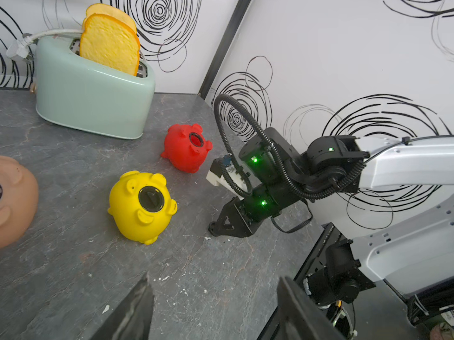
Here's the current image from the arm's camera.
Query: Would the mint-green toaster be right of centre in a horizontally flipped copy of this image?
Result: yes
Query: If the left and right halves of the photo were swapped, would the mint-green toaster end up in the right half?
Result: yes
